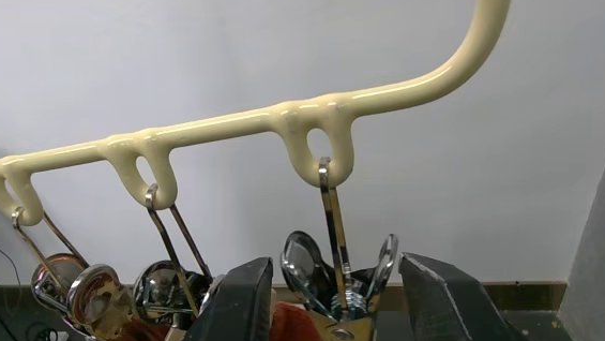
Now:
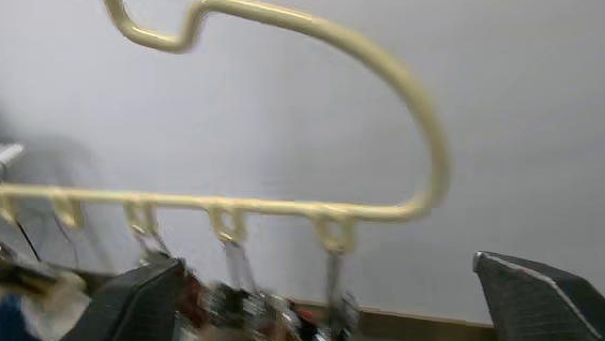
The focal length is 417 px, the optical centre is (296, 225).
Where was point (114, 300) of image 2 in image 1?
on the gripper
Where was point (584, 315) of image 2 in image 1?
on the gripper
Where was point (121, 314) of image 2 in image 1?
on the gripper
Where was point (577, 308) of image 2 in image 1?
on the gripper
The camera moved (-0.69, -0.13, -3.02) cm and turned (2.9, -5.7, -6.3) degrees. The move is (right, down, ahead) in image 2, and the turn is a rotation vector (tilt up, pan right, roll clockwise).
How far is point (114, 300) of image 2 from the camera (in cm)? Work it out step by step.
Match in image 1: it moves with the camera, so can't triangulate
Depth by eye ~ 7.6 cm
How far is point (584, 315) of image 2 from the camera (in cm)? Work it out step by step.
Match in image 1: it moves with the camera, so can't triangulate
Depth by eye ~ 6.8 cm
